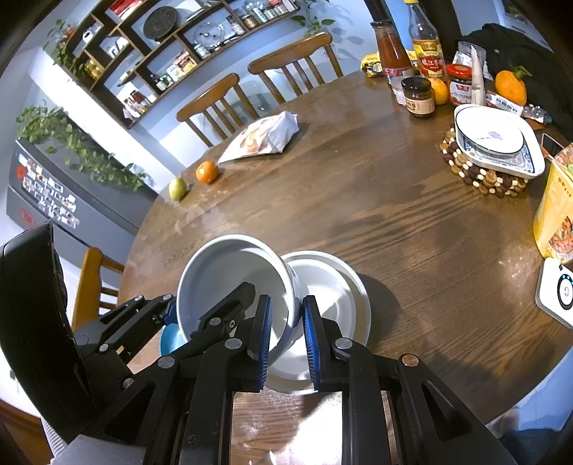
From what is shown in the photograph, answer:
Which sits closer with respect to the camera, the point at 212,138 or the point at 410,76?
the point at 410,76

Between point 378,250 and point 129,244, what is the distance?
1519 millimetres

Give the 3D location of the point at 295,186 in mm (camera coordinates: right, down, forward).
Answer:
(19, -101, 377)

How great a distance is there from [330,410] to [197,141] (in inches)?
66.04

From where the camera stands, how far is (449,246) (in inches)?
7.98

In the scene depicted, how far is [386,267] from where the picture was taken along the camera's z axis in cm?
23.3

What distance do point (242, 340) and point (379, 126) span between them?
1.400 feet

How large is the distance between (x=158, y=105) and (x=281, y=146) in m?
1.290

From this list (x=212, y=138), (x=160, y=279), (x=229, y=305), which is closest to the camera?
(x=229, y=305)

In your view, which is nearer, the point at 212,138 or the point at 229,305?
the point at 229,305

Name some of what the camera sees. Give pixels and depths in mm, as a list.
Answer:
- empty white plate (333, 283): 190 mm

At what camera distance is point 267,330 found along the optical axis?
9.2cm

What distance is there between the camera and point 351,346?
0.079m

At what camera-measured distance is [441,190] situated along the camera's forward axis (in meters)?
0.237

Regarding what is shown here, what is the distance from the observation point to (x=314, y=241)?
30.1 cm

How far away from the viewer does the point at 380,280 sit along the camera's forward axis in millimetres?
231

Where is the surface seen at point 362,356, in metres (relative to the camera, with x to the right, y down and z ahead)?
(0.029, 0.042, 0.072)

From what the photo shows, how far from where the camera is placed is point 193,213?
51.6cm
